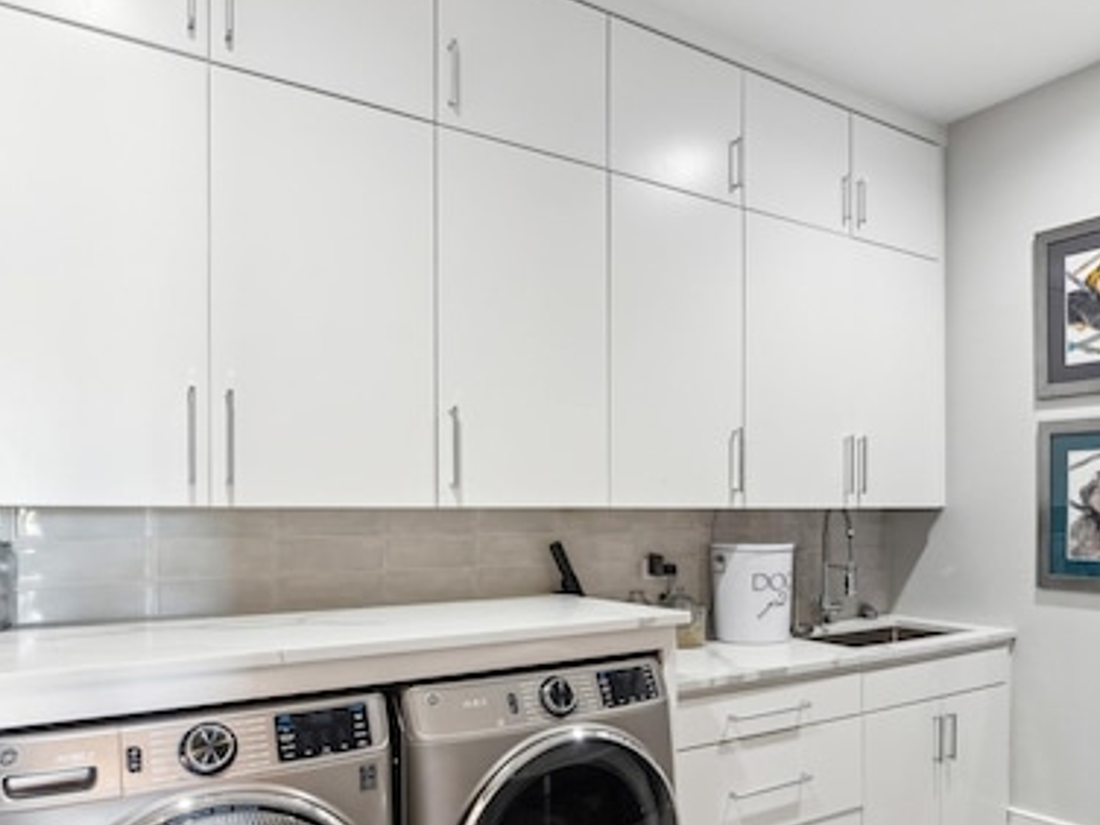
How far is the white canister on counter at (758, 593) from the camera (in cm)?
286.3
